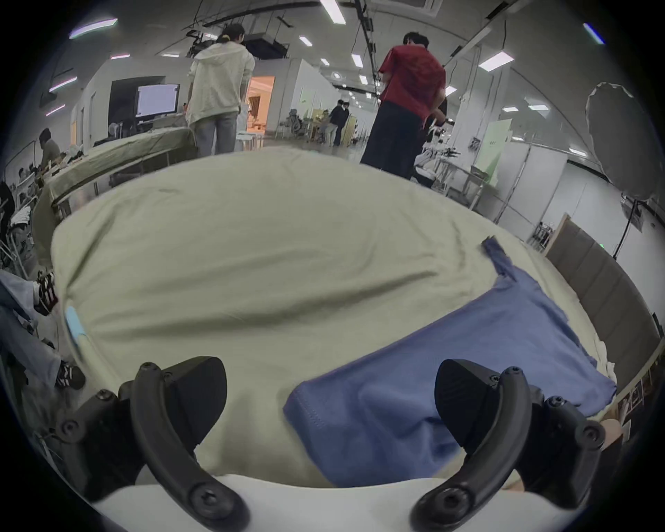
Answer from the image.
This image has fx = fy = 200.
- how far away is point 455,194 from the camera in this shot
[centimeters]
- Roughly 422.2 cm.
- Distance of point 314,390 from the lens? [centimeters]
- Roughly 11.2 cm.
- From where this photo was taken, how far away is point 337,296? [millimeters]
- Roughly 185 mm.
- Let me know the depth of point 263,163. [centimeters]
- Roughly 55.5 cm.
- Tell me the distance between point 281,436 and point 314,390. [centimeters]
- Roughly 3.8 cm.
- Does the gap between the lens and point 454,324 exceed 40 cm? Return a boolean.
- False
